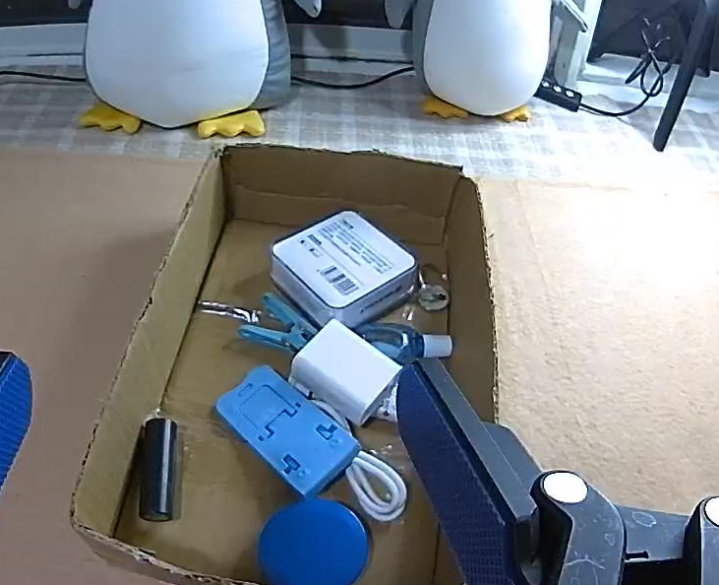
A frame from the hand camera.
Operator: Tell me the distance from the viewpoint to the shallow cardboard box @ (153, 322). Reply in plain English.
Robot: Along the camera's viewing axis, the shallow cardboard box @ (153, 322) is 291 mm out.
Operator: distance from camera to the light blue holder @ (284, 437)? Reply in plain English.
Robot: In this image, the depth of the light blue holder @ (284, 437) is roughly 294 mm.
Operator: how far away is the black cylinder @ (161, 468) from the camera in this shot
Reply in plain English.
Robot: From the lens, the black cylinder @ (161, 468) is about 274 mm away.
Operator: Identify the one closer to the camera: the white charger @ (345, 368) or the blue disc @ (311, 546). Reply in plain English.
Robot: Of the white charger @ (345, 368) and the blue disc @ (311, 546), the one in front from the camera's view is the blue disc.
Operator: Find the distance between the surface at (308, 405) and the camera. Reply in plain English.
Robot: Relative to the camera, the surface at (308, 405) sits at a depth of 302 mm.
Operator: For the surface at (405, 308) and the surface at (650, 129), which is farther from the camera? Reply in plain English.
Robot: Out of the surface at (405, 308) and the surface at (650, 129), the one further from the camera is the surface at (650, 129).
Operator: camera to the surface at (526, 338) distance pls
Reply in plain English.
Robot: The distance between the lens and the surface at (526, 338) is 378 mm.
